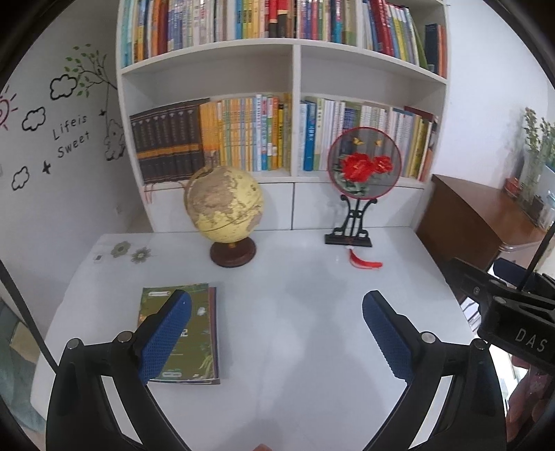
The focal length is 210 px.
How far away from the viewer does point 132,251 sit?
2.035 ft

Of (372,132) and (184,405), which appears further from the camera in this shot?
(372,132)

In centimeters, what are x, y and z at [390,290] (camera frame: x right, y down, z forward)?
(31.4, 16.0, 50.8)

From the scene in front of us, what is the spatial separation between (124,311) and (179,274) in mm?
200

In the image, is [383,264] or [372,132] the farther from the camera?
[383,264]

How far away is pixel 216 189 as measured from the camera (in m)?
0.44

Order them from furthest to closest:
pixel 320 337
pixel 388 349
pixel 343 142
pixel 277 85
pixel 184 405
pixel 277 85
pixel 343 142
pixel 320 337
pixel 184 405
pixel 388 349

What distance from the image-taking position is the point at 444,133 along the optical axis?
1.603 feet

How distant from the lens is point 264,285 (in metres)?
0.54

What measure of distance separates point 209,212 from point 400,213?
2.156 ft

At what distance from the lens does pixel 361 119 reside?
1.759 ft

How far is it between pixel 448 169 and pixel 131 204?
2685mm

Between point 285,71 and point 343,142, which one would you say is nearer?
point 343,142

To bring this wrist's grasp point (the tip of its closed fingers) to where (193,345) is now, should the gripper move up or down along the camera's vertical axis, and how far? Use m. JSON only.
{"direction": "down", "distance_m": 0.180}

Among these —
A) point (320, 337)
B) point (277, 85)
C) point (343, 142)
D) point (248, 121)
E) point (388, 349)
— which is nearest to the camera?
point (388, 349)

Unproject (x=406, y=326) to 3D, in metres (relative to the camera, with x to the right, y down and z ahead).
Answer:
(0.057, 0.041, 0.073)

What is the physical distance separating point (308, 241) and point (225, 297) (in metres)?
0.31

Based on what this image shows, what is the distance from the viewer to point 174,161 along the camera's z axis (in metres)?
0.56

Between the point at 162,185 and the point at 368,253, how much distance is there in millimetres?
685

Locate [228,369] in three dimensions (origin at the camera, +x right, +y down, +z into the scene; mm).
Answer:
(-93, 275, 355)

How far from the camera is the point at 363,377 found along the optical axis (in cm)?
33.1

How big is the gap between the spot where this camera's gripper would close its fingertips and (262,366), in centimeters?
33.2

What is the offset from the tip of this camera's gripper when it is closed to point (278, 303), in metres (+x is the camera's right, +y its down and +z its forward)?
(0.008, 0.137, 0.362)

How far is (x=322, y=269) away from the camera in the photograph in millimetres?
577

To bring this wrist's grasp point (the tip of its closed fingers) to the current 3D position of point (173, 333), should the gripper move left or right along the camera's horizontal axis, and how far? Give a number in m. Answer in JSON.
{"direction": "left", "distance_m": 0.048}

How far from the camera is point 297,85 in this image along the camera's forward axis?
438 mm

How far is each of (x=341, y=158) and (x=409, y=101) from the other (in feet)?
1.63
